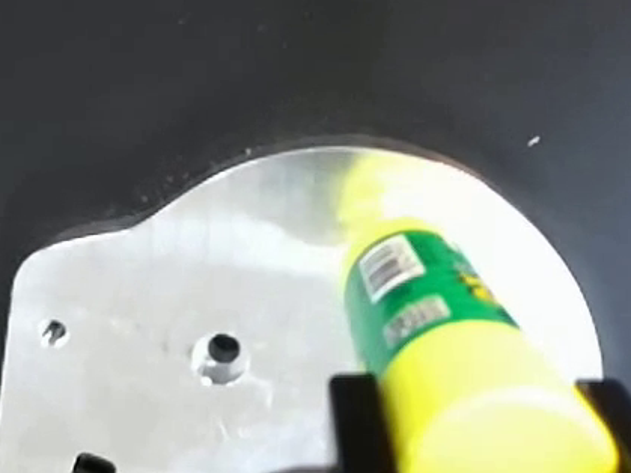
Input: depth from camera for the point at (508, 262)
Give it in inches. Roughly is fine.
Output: 12
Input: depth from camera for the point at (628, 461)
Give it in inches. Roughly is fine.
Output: 6
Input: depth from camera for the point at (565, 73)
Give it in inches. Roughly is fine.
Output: 12
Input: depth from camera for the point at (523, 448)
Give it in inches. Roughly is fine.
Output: 6
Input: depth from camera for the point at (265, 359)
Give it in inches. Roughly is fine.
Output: 12
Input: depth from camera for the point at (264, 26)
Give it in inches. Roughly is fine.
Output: 12
